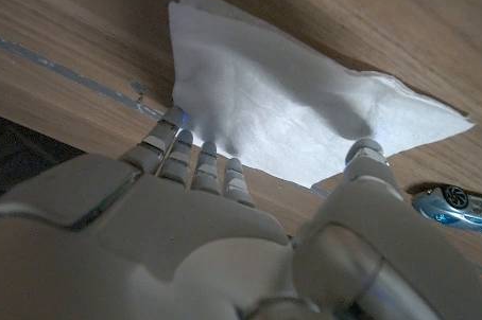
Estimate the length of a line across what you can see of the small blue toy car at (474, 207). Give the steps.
Physical span ≈ 2.6 cm
Edge pixels: (469, 230), (478, 193)
Span in the image = sqrt((478 - 469)^2 + (230 - 193)^2) = 38 px
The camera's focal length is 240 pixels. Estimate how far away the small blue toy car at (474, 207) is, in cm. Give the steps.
Distance = focal length * physical span / span in the image = 240 * 2.6 / 38 = 16.4 cm
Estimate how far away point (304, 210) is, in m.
0.314
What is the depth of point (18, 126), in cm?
38.6
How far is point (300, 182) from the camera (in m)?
0.211
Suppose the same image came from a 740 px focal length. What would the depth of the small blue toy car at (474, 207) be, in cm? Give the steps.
Distance = focal length * physical span / span in the image = 740 * 2.6 / 38 = 50.6 cm
